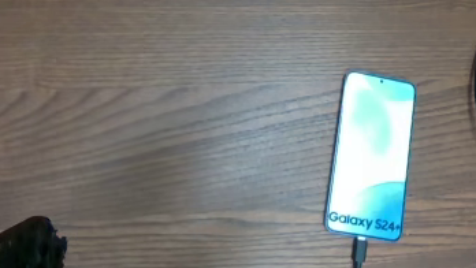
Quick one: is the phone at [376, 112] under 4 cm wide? nope
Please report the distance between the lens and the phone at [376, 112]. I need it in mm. 445 mm
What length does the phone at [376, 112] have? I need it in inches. 6.2 in
